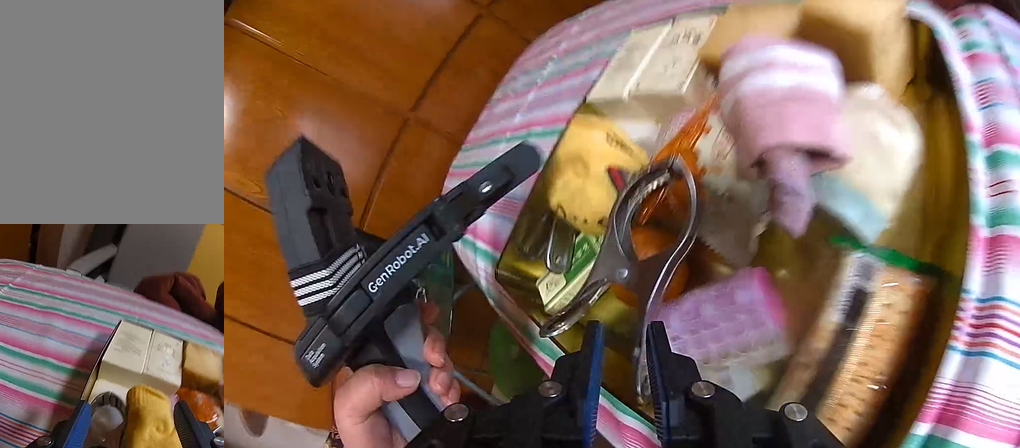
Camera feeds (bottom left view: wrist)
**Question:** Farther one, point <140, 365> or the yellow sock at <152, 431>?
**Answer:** Point <140, 365>.

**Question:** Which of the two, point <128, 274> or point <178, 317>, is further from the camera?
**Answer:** Point <128, 274>.

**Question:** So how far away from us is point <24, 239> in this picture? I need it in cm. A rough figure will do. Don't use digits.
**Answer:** Eighty-six centimetres.

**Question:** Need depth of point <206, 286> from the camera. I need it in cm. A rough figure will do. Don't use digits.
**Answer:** Eighty-seven centimetres.

